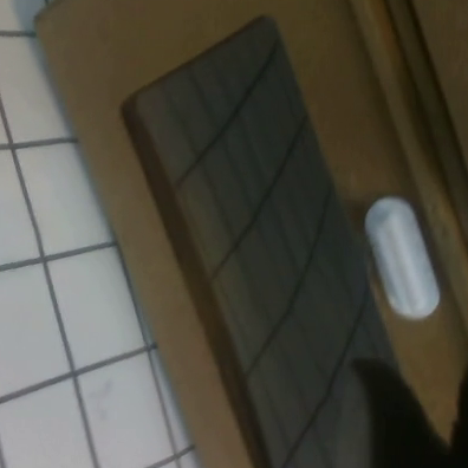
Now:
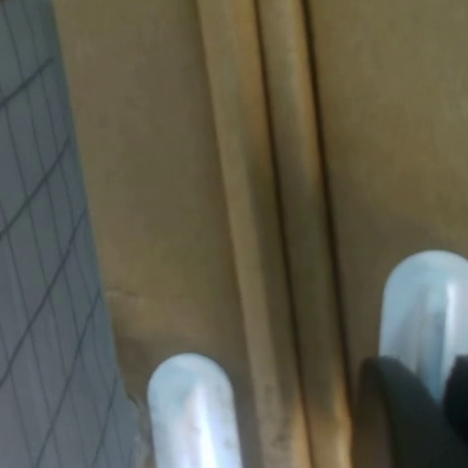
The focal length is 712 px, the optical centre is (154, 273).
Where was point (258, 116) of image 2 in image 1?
[396, 58]
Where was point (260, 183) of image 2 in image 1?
[404, 94]
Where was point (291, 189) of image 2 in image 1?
[423, 93]
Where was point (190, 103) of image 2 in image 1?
[358, 61]
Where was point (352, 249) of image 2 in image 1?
[464, 117]
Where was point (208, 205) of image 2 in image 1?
[379, 113]
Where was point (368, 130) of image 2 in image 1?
[457, 50]
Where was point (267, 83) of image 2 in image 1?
[398, 39]
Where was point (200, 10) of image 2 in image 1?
[353, 12]
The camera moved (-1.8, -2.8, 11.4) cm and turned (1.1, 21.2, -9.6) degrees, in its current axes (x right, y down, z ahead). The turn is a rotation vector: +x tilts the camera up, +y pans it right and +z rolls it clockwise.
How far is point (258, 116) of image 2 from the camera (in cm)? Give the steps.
In image 1: (396, 58)
Lens distortion: small
Without the rotation = (396, 58) rotated by (-1.1, -21.2, 9.6) degrees = (153, 104)
Parallax in x = 153 − 258 = -105 px
Pixels from centre = 153 − 154 = -1 px
Depth = (focal length × move right − pixels from centre × move ahead) / parallax = (712 × (-1.8) − (-1) × 11.4) / (-105) = (-1281.6 − (-11.4)) / (-105) = -1270.2 / (-105) = 12.1 cm
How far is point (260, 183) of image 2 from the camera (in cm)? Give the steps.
In image 1: (404, 94)
Lens distortion: small
Without the rotation = (404, 94) rotated by (-1.1, -21.2, 9.6) degrees = (155, 139)
Parallax in x = 155 − 260 = -105 px
Pixels from centre = 155 − 154 = 1 px
Depth = (focal length × move right − pixels from centre × move ahead) / parallax = (712 × (-1.8) − 1 × 11.4) / (-105) = (-1281.6 − 11.4) / (-105) = -1293 / (-105) = 12.3 cm
